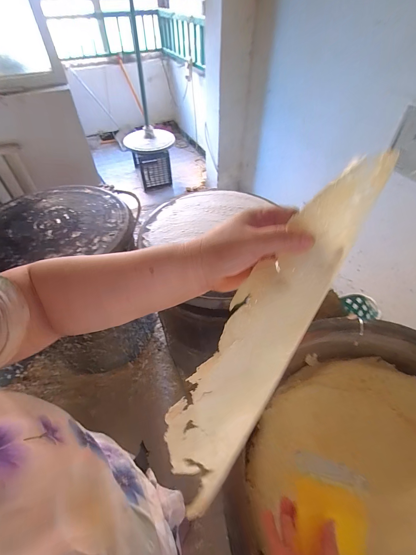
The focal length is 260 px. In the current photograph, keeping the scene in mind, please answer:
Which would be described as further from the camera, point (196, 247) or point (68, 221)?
point (68, 221)

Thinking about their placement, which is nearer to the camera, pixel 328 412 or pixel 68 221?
pixel 328 412

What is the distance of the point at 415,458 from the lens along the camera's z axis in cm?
61.4

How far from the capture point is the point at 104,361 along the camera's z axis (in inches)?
51.32

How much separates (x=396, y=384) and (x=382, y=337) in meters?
0.143

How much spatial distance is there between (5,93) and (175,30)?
106.5 centimetres

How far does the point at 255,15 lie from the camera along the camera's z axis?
1.085 metres

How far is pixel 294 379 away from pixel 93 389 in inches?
41.61

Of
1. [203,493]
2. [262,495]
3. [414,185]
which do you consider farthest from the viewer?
[414,185]

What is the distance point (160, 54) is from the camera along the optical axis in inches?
79.85

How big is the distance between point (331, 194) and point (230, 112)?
169.7cm

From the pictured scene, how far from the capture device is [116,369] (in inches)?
54.78

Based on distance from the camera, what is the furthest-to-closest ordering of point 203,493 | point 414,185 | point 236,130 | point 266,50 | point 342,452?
point 236,130 > point 266,50 > point 414,185 > point 342,452 > point 203,493

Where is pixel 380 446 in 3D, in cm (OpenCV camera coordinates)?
(41.8, 41.0, 64.1)

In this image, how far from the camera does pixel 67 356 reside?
1215 millimetres

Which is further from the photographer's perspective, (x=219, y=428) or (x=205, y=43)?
(x=205, y=43)

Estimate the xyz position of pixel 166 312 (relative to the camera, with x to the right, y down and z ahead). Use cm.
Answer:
(-17.3, 14.8, 110.4)

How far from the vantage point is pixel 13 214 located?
1070 mm

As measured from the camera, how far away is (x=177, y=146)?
8.466ft

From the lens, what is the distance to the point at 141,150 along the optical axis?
218.5cm

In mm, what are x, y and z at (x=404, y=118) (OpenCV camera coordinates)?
(653, -530, 880)

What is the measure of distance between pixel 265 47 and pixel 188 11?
49.6 centimetres

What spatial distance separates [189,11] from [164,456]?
6.900 ft
